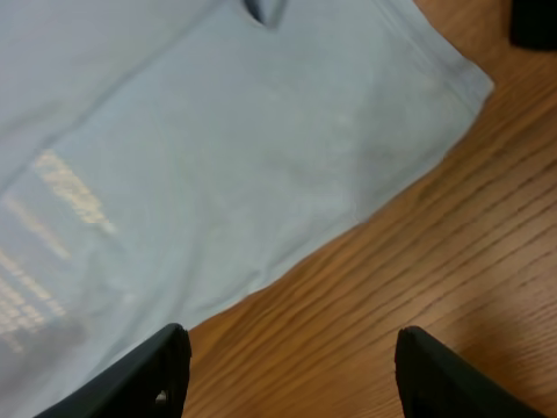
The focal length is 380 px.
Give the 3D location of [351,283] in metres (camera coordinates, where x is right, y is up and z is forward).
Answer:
(0.050, -0.051, 0.255)

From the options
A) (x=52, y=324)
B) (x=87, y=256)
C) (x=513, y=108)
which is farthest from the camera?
(x=52, y=324)

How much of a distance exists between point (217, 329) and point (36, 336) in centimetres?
20.8

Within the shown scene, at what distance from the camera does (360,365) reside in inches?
10.87

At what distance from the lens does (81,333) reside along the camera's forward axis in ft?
1.175

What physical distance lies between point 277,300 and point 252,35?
17.9 cm

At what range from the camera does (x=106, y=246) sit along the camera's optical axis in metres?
0.311

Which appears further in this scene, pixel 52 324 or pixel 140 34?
pixel 52 324

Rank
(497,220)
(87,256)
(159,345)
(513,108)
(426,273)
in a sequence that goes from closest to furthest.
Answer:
1. (159,345)
2. (513,108)
3. (497,220)
4. (426,273)
5. (87,256)

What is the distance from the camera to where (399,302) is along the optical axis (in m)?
0.249

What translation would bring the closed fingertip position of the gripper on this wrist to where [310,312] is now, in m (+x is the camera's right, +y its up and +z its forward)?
(0.020, -0.041, 0.179)

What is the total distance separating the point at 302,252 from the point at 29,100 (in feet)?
0.758

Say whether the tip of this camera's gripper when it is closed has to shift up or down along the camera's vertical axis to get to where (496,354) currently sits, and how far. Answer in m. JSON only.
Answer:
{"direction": "down", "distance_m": 0.061}

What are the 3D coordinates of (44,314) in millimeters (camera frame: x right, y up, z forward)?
(-223, -100, 364)

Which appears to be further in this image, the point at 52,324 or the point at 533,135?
the point at 52,324

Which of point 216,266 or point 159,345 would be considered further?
point 216,266

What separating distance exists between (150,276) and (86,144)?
112 millimetres

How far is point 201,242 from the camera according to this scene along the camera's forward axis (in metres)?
0.280

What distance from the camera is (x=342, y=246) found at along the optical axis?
24.8 centimetres

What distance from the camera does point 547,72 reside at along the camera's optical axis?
18.2cm

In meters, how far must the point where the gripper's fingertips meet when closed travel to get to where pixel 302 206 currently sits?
0.155

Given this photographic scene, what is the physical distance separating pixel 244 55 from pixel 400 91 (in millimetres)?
94

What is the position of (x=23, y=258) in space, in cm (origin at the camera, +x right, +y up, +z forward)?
(-23.0, -4.5, 34.6)

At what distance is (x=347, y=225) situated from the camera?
0.791 feet

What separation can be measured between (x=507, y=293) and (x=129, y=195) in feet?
0.877

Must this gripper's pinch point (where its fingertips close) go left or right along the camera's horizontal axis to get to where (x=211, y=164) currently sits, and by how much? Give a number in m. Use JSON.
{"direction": "left", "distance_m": 0.048}

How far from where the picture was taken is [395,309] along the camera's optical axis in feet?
0.827
